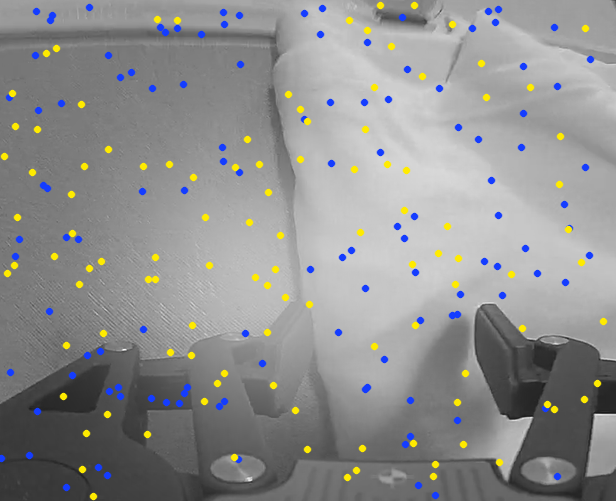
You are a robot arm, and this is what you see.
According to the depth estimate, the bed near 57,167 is 0.197 metres from the camera.
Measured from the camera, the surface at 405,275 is 0.171 metres away.
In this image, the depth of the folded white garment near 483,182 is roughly 0.191 metres.
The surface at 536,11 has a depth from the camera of 0.299 metres.
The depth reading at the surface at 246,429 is 0.076 metres.
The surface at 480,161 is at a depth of 0.197 metres.
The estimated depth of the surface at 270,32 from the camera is 0.237 metres.
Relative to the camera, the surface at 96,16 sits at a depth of 0.215 metres.
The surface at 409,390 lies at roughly 0.167 metres from the camera.
